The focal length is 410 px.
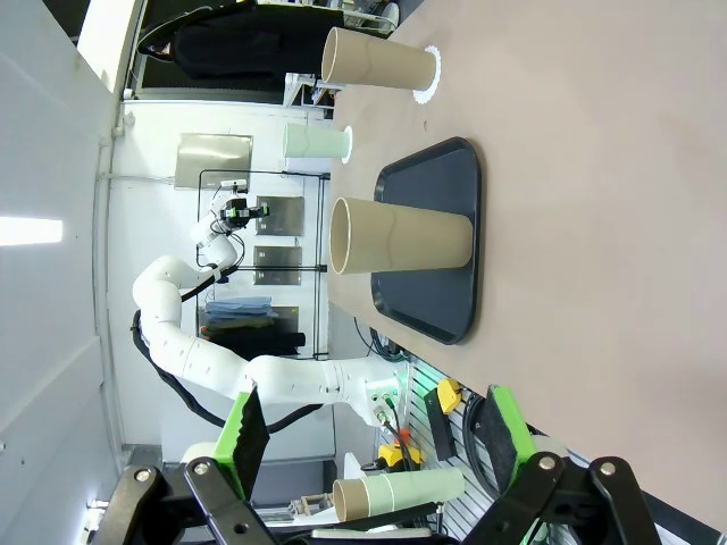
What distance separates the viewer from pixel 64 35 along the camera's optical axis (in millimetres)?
2170

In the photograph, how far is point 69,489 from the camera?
249.7cm

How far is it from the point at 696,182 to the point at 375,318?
0.643m

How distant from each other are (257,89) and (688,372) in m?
4.899

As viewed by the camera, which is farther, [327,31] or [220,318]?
[220,318]

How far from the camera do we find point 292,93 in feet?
10.933

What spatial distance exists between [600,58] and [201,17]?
259.2cm

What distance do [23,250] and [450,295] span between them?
2.974m

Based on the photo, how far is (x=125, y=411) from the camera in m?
3.931

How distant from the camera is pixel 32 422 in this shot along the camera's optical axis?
209.8cm

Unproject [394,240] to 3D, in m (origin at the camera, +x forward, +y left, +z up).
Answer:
(0.437, -0.031, 0.045)

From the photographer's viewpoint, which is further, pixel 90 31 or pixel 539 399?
pixel 90 31

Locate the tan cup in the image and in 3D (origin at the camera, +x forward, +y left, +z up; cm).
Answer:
(397, 237), at (43.7, -3.3, 4.8)

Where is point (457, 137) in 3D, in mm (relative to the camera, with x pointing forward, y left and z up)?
(484, -113, 180)

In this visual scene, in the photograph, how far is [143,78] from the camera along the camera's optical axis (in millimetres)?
3908

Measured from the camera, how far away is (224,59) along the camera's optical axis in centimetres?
211.8

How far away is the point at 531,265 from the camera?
387 mm

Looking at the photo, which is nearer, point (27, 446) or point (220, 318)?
point (27, 446)
